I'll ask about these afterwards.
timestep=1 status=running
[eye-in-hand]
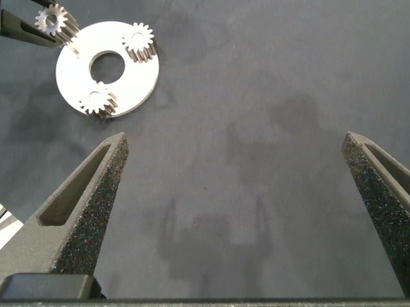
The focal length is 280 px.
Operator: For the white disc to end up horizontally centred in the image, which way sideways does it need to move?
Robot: Right.
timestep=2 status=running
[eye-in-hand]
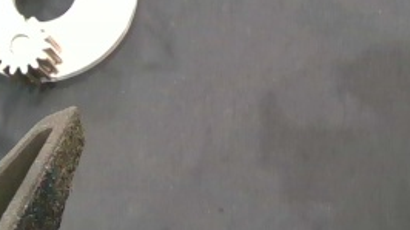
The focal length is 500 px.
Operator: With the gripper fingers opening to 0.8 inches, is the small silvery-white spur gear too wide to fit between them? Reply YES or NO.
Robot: YES.
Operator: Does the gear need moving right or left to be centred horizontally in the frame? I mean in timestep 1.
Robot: Right.
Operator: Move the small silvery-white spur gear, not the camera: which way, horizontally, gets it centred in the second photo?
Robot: Right.
